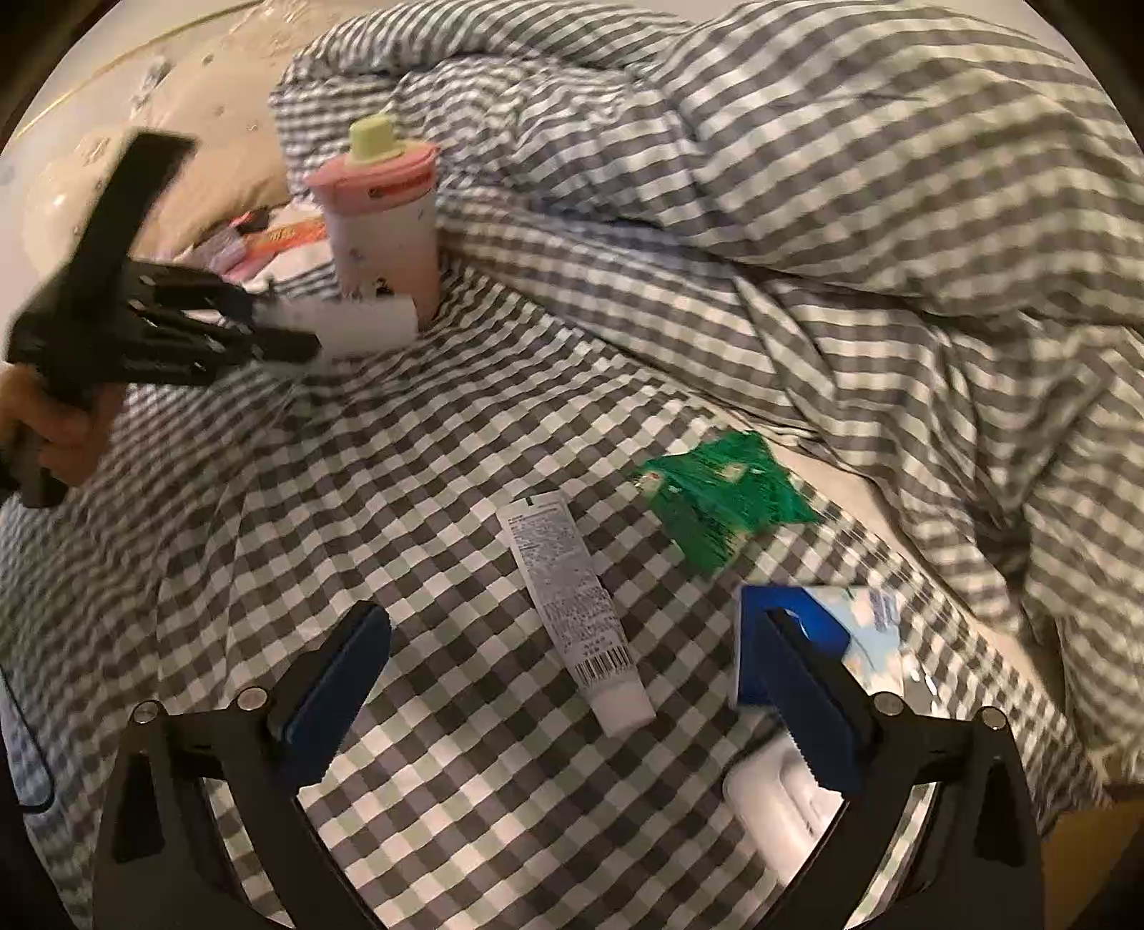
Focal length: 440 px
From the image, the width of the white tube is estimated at 2.8 cm.
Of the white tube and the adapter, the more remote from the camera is the adapter.
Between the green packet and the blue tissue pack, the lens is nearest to the blue tissue pack.
